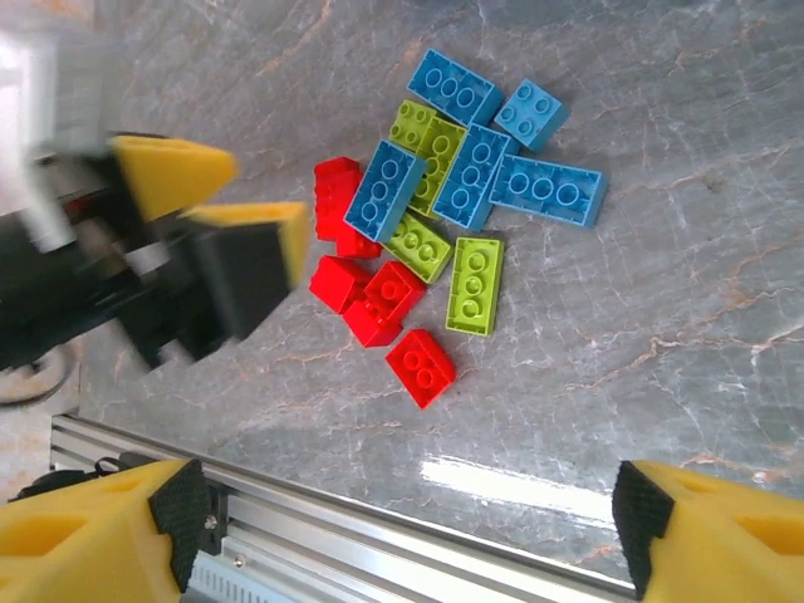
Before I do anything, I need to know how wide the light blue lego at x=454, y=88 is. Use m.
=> Roughly 0.031 meters.
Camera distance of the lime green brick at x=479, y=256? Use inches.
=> 13.1 inches, roughly.
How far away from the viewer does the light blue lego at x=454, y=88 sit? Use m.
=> Approximately 0.342 meters.
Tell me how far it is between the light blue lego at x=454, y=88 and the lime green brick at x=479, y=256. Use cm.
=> That's roughly 12.0 centimeters.
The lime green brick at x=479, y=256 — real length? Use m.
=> Maybe 0.065 meters.
